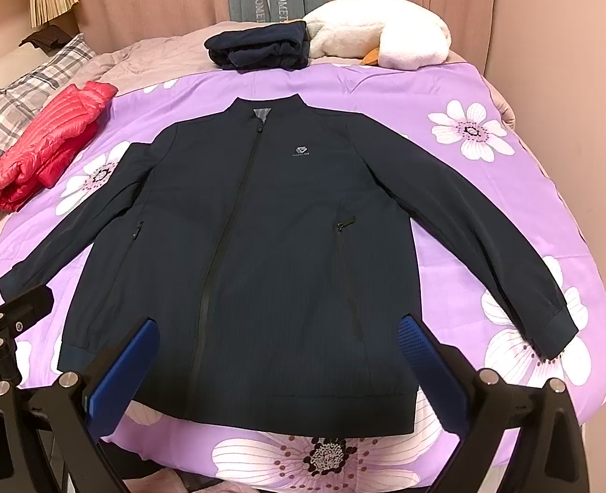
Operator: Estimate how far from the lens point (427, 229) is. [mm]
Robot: 400 mm, roughly.
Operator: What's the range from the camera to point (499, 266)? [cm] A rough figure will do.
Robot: The camera is 32 cm from point (499, 266).
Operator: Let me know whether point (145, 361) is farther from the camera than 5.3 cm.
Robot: Yep.
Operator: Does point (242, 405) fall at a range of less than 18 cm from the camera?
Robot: Nope.
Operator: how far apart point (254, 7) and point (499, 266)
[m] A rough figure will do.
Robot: 1.50 m or so.
